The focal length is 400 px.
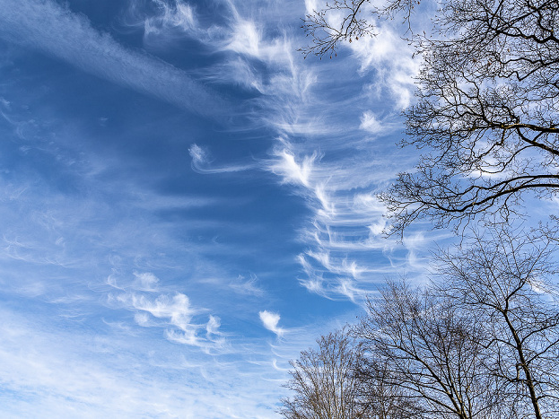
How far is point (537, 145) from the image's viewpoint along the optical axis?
24.1 ft

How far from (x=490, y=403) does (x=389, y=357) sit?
494cm

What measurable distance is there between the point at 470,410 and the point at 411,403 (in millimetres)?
1919

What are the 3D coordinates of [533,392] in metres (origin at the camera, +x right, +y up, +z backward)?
(6.35, -4.58, -10.12)

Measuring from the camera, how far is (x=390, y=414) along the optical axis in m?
14.6

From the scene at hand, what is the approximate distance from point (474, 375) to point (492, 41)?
11.0 metres

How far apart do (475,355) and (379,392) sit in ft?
14.5

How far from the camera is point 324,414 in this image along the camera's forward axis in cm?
2616

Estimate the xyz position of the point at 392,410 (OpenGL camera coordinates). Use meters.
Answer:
(4.24, -7.52, -15.02)

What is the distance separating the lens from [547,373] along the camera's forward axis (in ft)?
33.9

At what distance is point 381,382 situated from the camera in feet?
50.6

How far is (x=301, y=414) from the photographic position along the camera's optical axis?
28974mm

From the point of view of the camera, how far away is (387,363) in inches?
612

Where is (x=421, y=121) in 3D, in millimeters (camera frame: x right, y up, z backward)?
(2675, 1659, -7579)

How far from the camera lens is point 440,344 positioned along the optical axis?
592 inches

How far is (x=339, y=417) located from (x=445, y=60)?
24.4 meters

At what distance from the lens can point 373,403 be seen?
16.6 metres

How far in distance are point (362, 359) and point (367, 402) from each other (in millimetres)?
1720
